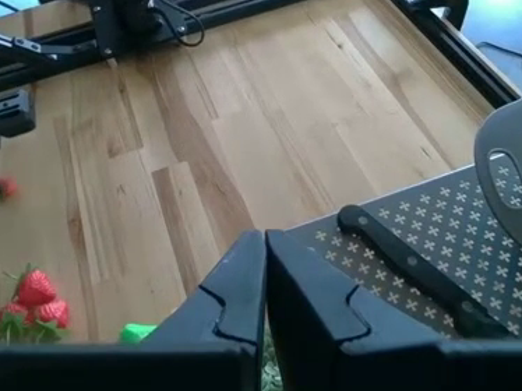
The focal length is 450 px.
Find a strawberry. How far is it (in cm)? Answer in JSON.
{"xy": [36, 292], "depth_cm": 42.6}
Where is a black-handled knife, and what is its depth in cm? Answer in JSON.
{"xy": [476, 326], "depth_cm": 26.1}
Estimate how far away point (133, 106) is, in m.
0.592
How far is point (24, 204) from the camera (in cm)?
51.8
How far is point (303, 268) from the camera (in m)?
0.081
